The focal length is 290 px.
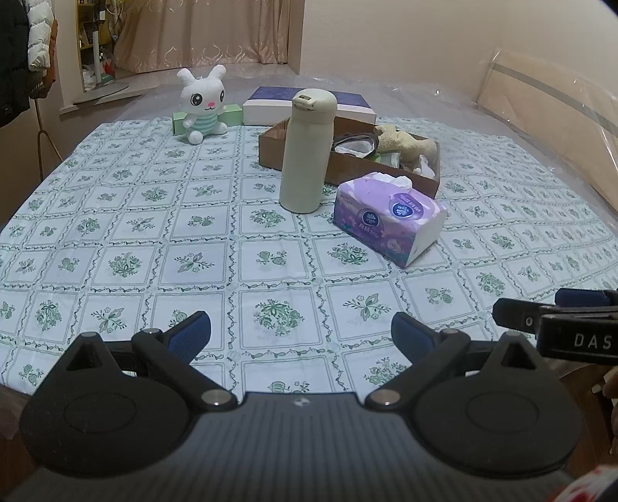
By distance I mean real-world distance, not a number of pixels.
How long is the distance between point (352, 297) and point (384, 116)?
0.773m

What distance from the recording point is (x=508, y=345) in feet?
0.235

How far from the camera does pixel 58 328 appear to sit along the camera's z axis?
0.245 m

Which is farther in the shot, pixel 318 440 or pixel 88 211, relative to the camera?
pixel 88 211

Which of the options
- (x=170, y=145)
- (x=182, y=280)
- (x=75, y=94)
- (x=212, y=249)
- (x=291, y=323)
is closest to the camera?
(x=291, y=323)

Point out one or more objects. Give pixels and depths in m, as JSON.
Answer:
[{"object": "white plush rabbit", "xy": [203, 102], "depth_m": 0.572}, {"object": "flat blue-and-white box", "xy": [270, 114], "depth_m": 0.704}, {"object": "purple tissue pack", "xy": [388, 216], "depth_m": 0.345}, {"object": "green box", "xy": [232, 116], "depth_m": 0.702}, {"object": "floral tablecloth", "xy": [128, 216], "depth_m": 0.404}, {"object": "cream thermos bottle", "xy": [307, 149], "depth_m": 0.381}]

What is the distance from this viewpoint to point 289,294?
32.3 centimetres

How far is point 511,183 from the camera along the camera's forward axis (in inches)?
24.02

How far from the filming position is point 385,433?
1.88 inches

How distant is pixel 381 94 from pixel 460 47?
83.9cm

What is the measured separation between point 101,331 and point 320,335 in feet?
0.808

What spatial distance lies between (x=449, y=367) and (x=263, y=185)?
45.9 centimetres

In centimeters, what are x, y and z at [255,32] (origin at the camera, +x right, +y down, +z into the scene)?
(-33.5, -156.8, 168.9)

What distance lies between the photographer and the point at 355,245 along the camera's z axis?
392mm

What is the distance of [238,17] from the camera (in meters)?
1.601

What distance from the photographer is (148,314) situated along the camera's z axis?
0.933 ft

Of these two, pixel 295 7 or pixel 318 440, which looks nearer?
pixel 318 440

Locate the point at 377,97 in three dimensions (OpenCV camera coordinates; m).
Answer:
(0.327, -0.631, 1.087)
